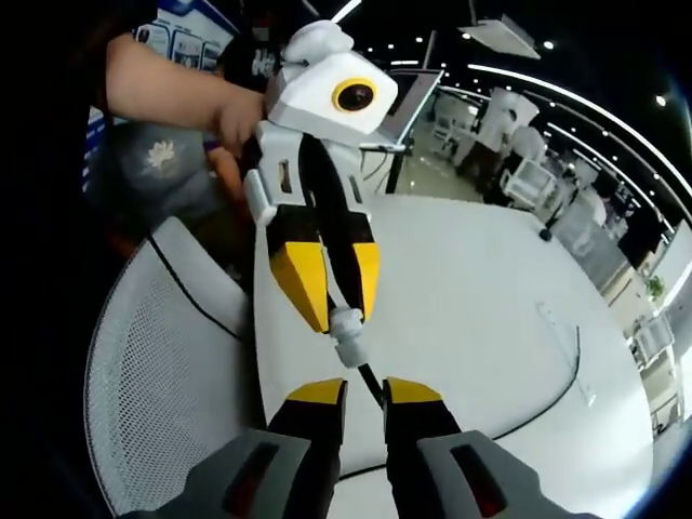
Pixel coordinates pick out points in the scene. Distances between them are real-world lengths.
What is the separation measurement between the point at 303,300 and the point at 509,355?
391mm

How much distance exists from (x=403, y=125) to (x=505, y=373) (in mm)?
577

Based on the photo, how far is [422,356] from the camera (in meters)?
0.305

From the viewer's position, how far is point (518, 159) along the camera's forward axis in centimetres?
205.8

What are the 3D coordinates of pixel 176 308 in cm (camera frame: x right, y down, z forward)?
(-19.2, 4.2, 18.8)

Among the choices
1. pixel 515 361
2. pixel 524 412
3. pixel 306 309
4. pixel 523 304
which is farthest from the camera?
pixel 523 304

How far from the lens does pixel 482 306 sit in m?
0.393

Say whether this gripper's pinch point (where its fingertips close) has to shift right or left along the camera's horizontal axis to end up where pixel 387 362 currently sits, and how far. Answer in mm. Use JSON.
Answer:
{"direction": "right", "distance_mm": 39}

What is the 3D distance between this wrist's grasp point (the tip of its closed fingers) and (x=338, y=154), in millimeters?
153

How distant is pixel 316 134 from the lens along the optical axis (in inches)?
5.50

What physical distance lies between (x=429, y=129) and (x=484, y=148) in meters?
1.685

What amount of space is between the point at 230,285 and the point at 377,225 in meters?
0.335

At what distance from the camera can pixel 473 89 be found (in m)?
3.084

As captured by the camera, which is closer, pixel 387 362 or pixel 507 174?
pixel 387 362

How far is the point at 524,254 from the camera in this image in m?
0.579

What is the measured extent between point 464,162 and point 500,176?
1206mm

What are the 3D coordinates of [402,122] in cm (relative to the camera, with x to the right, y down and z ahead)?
(11.8, -37.0, 48.6)

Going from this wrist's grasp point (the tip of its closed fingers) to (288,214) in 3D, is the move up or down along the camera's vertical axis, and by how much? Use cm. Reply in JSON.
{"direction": "up", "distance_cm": 9.0}

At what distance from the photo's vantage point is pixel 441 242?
0.513 m

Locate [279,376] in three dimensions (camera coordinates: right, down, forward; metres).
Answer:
(-0.094, 0.132, 0.248)

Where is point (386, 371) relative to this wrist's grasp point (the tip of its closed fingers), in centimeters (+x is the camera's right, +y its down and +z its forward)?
(3.6, 7.3, 15.5)

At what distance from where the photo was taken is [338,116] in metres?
0.125

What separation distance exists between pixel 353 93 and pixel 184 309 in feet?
0.838

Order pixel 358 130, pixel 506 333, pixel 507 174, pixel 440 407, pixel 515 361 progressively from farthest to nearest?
pixel 507 174, pixel 506 333, pixel 515 361, pixel 358 130, pixel 440 407

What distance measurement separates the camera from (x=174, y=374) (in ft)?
0.507
